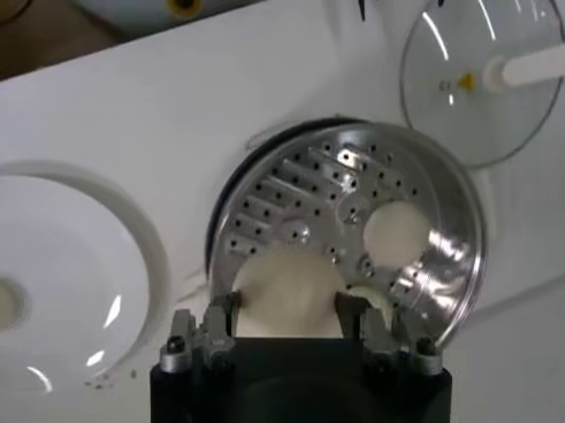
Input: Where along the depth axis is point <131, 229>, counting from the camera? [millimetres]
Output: 526 mm
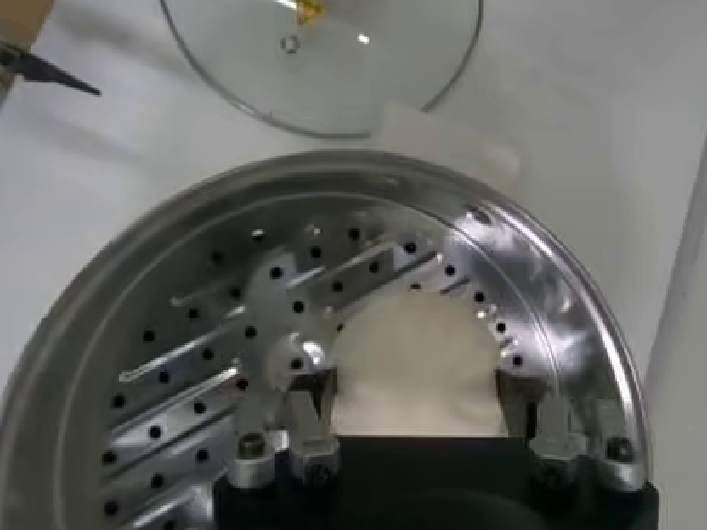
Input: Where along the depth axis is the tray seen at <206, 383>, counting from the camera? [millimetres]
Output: 305 mm
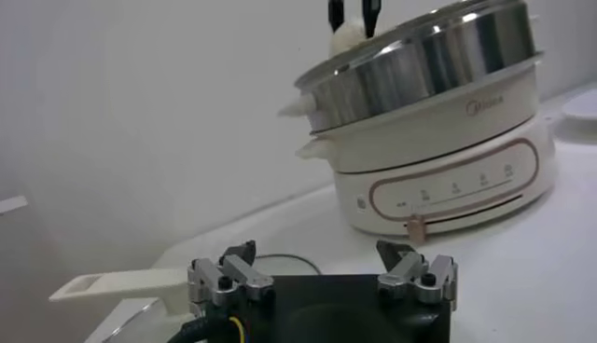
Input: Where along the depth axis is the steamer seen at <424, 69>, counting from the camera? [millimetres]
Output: 282 mm
